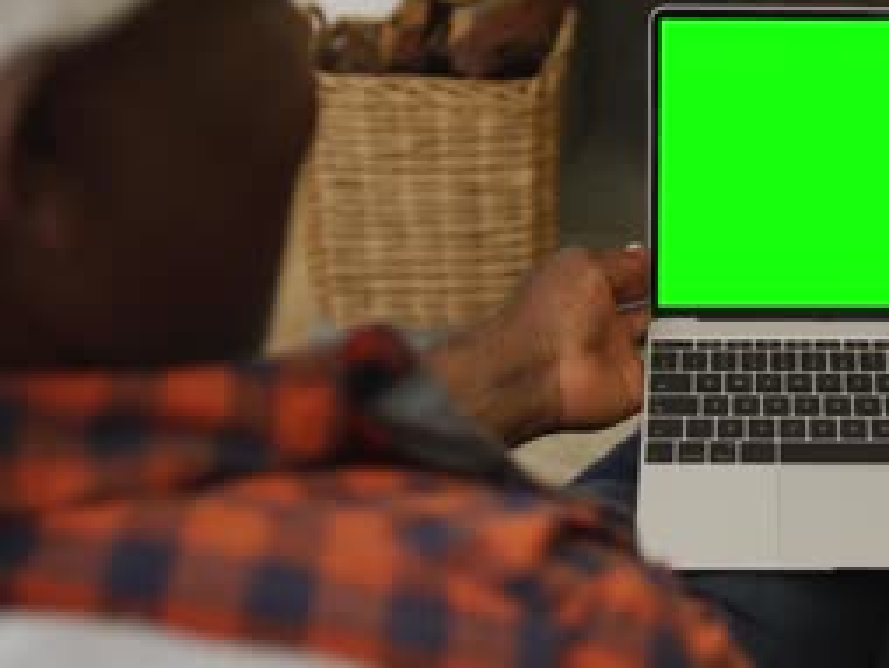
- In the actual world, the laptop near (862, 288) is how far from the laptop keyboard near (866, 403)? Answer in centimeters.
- approximately 11.0 centimeters
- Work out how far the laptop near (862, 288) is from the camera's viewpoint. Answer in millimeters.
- approximately 2051 millimeters
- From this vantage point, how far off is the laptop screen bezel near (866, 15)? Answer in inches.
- approximately 80.4 inches
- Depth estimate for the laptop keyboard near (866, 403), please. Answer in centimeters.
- approximately 196.6 centimeters
